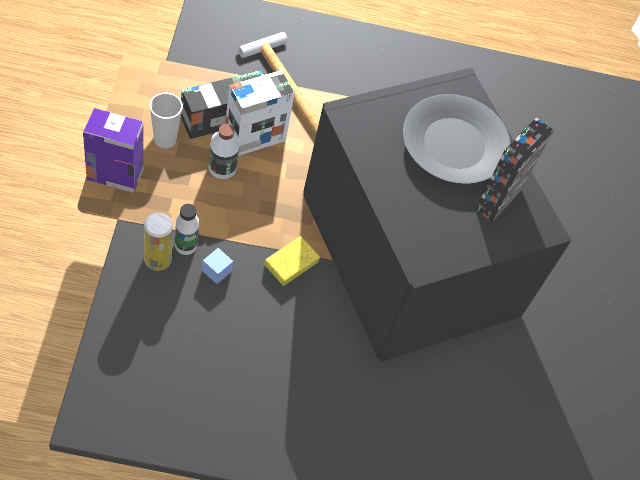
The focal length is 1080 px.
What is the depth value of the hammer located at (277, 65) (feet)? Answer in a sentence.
Its depth is about 7.8 feet.
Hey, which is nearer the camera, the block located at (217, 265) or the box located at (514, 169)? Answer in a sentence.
It's the box.
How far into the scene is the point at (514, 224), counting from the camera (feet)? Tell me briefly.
Looks like 6.2 feet.
